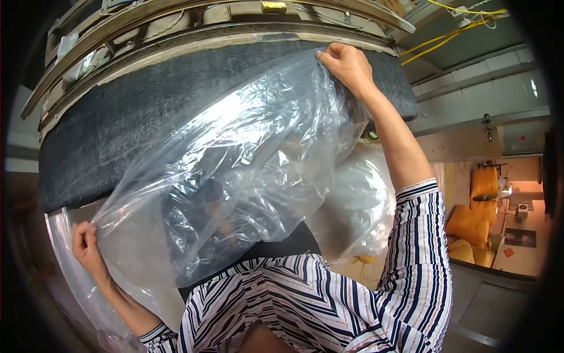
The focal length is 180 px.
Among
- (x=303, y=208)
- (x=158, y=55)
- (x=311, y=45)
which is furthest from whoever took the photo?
(x=303, y=208)

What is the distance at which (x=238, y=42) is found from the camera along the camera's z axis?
266mm

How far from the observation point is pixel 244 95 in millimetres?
267

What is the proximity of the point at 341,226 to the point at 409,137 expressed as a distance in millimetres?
641

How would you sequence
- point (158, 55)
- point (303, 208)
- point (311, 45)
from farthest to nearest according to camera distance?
point (303, 208) → point (311, 45) → point (158, 55)

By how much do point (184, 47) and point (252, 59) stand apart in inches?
5.46

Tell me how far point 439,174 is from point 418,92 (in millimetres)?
2113

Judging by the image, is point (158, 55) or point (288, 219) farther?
point (288, 219)

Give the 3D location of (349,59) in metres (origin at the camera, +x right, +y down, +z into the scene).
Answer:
(0.118, -0.197, 0.252)

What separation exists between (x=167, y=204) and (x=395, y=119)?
51.0 cm

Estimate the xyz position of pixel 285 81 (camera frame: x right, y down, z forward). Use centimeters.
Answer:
(0.7, -16.1, 29.0)

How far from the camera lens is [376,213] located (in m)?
0.716

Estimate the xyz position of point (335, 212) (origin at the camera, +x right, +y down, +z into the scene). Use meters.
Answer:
(0.265, 0.196, 0.841)

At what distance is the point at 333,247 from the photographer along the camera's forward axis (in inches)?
31.51

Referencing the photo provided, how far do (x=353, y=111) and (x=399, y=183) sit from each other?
16.4 centimetres

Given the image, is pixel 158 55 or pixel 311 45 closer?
pixel 158 55

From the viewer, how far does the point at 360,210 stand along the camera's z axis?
2.491 feet

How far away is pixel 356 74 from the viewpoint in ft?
0.823

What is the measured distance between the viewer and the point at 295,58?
0.966 feet

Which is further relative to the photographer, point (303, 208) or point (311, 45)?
point (303, 208)

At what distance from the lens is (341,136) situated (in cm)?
33.1

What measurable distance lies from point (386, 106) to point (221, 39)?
31.6cm

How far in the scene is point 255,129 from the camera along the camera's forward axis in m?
0.273
